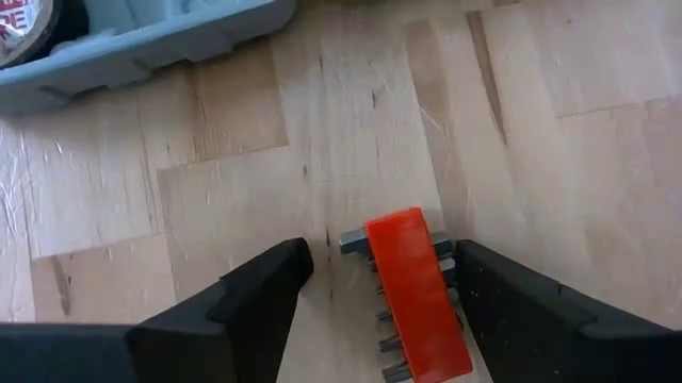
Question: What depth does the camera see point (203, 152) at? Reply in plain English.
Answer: From the lens, point (203, 152) is about 10.8 cm away.

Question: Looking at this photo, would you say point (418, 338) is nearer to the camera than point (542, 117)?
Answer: Yes.

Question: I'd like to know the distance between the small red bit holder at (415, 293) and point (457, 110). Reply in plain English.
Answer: The Euclidean distance from the small red bit holder at (415, 293) to point (457, 110) measures 5.9 cm.

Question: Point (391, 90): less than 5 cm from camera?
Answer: No.

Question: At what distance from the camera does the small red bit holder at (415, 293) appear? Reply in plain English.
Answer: The image puts the small red bit holder at (415, 293) at a depth of 9.0 cm.

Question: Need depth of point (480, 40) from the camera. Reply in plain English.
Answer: The distance between the lens and point (480, 40) is 11.2 cm.

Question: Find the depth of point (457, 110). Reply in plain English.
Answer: Looking through the camera, point (457, 110) is about 11.0 cm away.

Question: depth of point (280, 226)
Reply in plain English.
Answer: The distance between the camera and point (280, 226) comes out to 10.6 cm.

